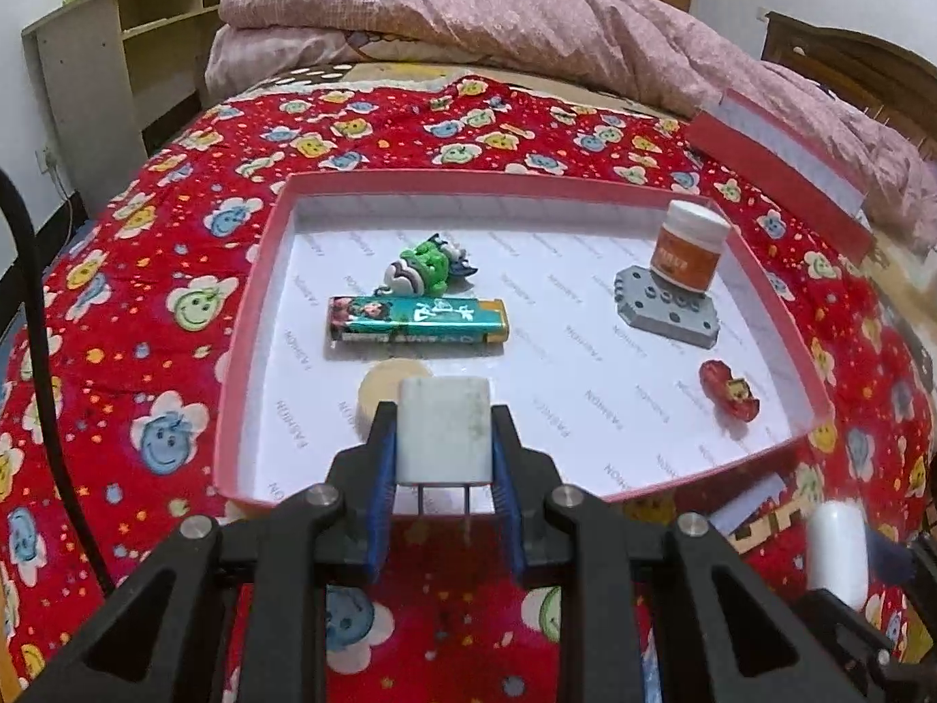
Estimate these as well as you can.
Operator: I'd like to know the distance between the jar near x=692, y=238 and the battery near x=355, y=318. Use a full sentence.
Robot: The direct distance between the jar near x=692, y=238 and the battery near x=355, y=318 works out to 7.0 inches.
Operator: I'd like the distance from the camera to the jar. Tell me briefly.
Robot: Measured from the camera, the jar is 7.6 inches away.
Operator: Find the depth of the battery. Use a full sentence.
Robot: Judging by eye, the battery is 6.8 inches from the camera.
